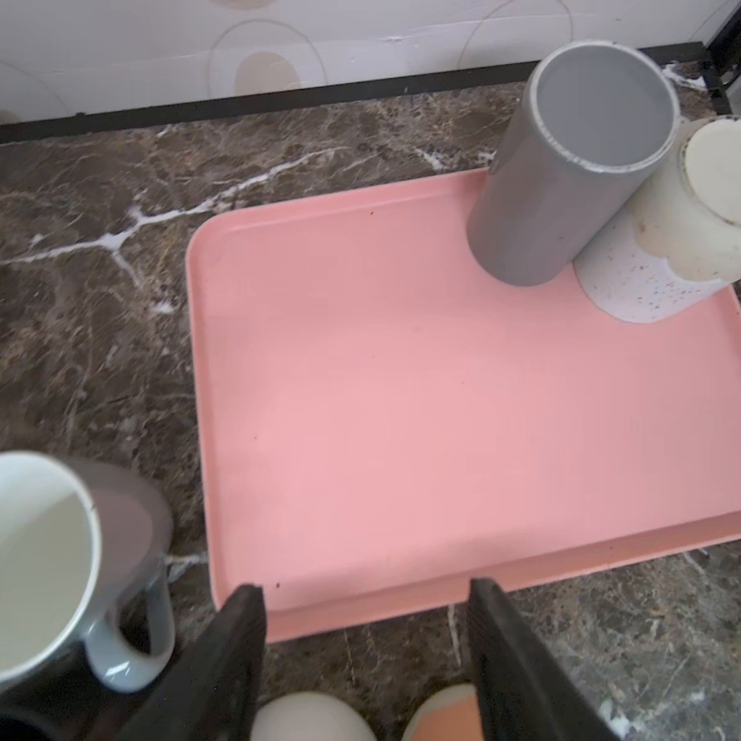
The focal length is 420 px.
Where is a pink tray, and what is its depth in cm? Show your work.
Pixel: (415, 417)
Edges: (431, 177), (520, 588)
Apparent span = sqrt((520 - 431)^2 + (588 - 177)^2) = 421 px
Physical span: about 27.0 cm
Distance = focal length * physical span / apparent span = 420 * 27.0 / 421 = 26.9 cm
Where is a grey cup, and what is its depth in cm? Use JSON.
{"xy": [564, 192], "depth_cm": 21.2}
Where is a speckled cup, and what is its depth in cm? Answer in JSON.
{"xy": [704, 212], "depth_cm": 21.3}
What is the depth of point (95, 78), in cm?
34.0
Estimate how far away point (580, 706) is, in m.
0.060
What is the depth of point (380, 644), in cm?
25.3
